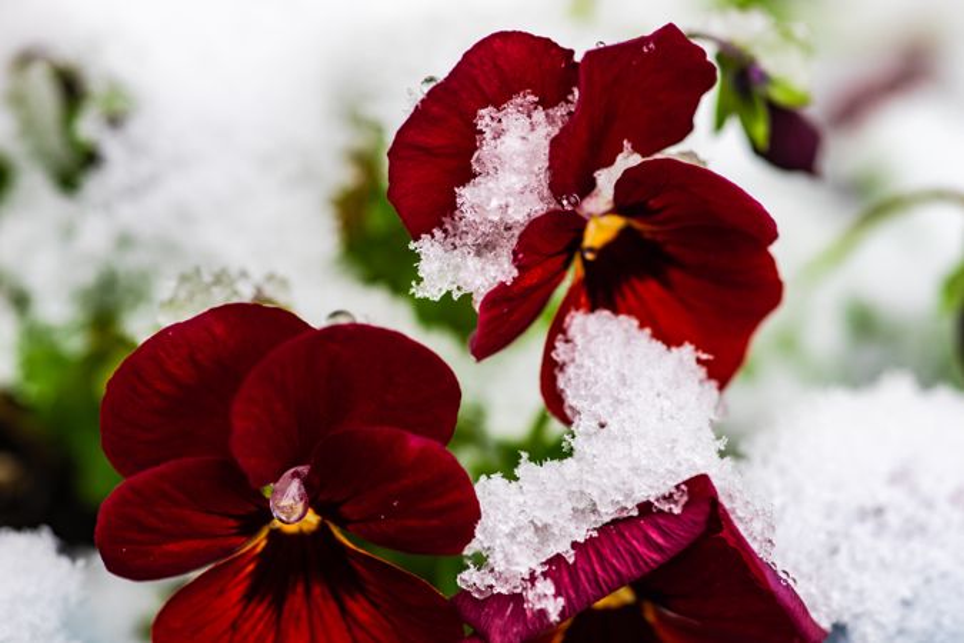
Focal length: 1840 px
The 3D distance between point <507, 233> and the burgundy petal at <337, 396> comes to 2.2 centimeters.
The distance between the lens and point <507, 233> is 15.6 centimeters.
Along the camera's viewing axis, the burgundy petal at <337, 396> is 14.4 centimeters out.
